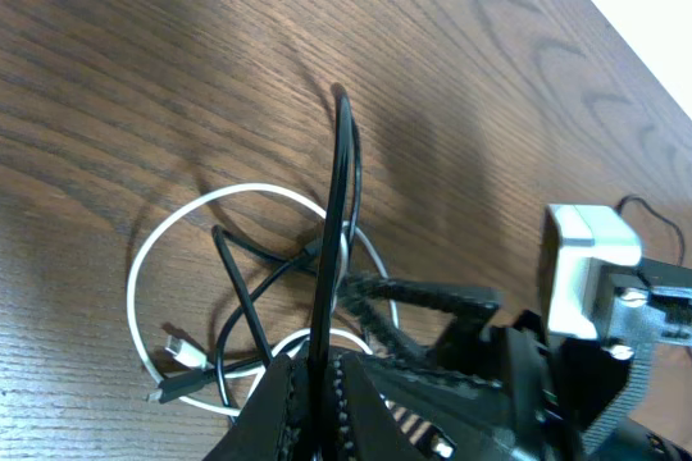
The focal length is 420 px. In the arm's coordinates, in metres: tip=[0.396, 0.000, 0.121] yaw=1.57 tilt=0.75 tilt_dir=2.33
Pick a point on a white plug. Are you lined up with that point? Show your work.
White plug: pixel (187, 354)
Where the gripper would land if it went straight down: (312, 378)
Gap right in the image: about 0.011 m (measured parallel to the ground, though from here the point appears left of the landing spot)
Gap up in the image: about -0.025 m (measured parallel to the ground, though from here the point appears above the landing spot)
Image right, in the arm's axes = (cos(yaw), sin(yaw)) = (cos(1.57), sin(1.57)) = (0.001, 1.000)
Image up, in the arm's axes = (-sin(yaw), cos(yaw)) = (-1.000, 0.001)
Move = gap right * image right + gap up * image up = 0.011 * (0.001, 1.000) + (-0.025) * (-1.000, 0.001) = (0.025, 0.011) m
Goal = tip + move = (0.396, 0.000) + (0.025, 0.011) = (0.421, 0.011) m
Distance to move = sqrt(0.025^2 + 0.011^2) = 0.027 m
Lined up (within 0.02 m)? 0.027 >= 0.02, so no
